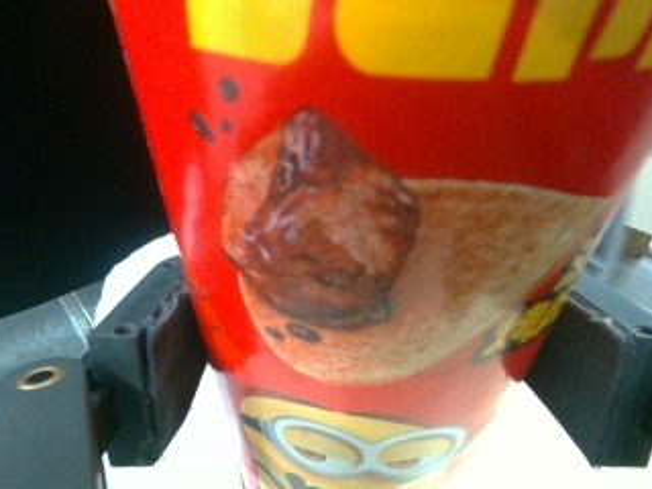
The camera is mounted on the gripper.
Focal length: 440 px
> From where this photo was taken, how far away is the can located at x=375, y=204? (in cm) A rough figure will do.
5 cm
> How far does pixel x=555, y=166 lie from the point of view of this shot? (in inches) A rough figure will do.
2 in
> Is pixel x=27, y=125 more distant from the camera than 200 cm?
no
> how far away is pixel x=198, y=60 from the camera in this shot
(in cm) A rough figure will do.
4 cm
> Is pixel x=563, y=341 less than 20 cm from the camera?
yes
